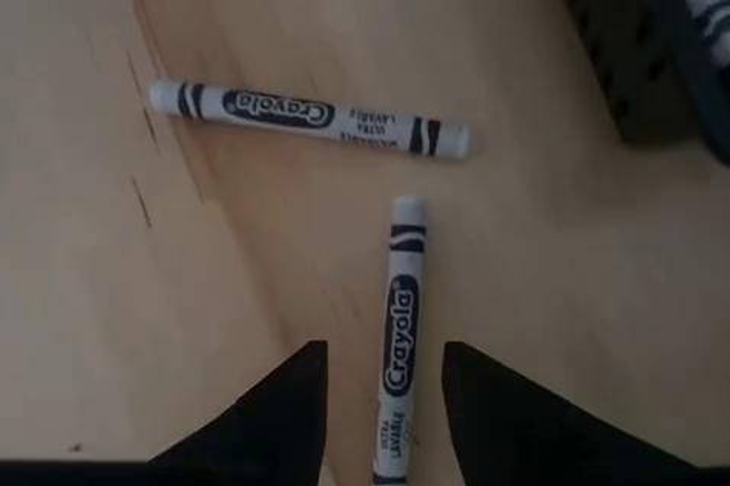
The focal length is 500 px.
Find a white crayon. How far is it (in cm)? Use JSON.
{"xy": [414, 135], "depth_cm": 12.1}
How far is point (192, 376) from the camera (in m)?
0.133
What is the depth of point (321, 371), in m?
0.089
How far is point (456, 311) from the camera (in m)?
0.124
